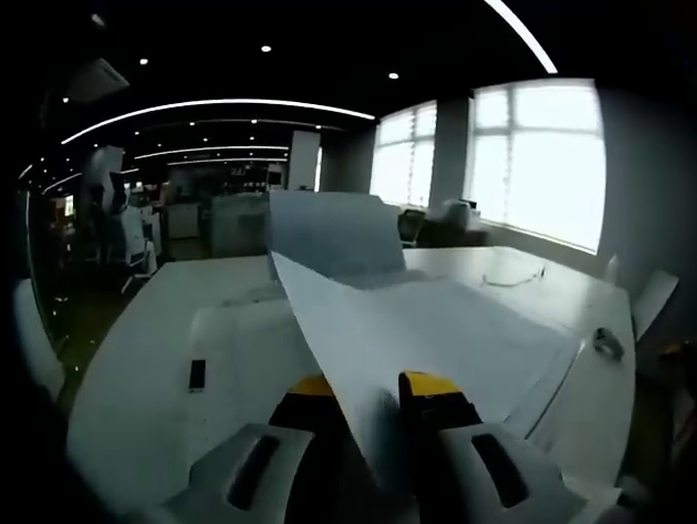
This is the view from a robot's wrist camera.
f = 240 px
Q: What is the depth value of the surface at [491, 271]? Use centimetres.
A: 94.8
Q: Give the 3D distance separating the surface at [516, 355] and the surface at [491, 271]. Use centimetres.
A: 93.8
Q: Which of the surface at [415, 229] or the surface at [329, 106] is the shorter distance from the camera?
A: surface at [415, 229]
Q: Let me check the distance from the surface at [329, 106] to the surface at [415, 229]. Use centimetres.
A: 292.7
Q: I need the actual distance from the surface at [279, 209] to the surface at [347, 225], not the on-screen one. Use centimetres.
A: 11.1
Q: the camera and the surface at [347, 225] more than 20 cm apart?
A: Yes.
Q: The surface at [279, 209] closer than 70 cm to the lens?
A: Yes.
